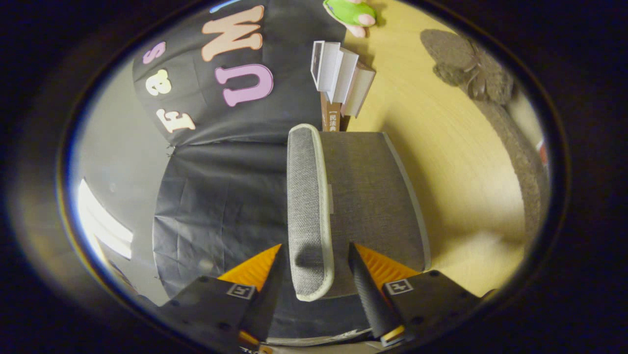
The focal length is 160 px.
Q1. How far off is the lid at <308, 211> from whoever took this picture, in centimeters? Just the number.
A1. 14.4

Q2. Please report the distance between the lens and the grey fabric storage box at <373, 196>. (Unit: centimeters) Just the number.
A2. 18.1

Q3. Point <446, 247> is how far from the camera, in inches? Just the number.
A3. 5.3

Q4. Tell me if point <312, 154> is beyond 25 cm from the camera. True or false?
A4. False

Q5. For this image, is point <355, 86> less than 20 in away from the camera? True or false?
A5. True

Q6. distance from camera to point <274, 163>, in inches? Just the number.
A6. 39.2

